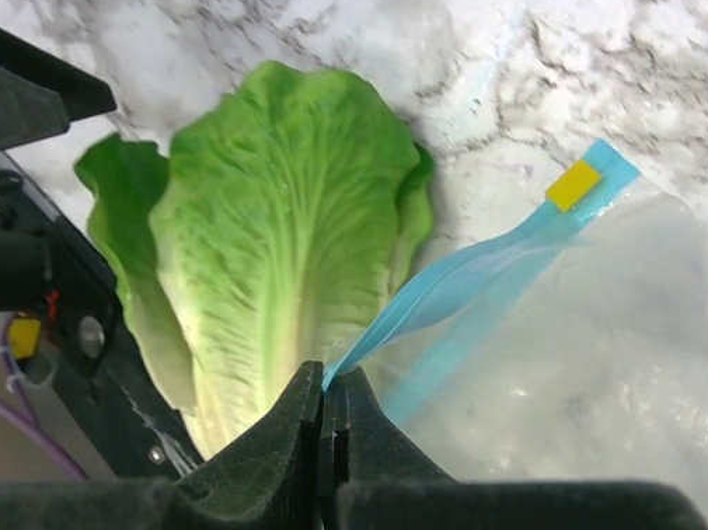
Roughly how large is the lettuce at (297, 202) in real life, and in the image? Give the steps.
True span ~ 14.8 cm
Edge pixels: (125, 318), (408, 129)
Span in pixels = sqrt((408 - 125)**2 + (318 - 129)**2) = 340 px
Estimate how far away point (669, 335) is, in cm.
22.4
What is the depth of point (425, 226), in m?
0.27
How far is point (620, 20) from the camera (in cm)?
22.7
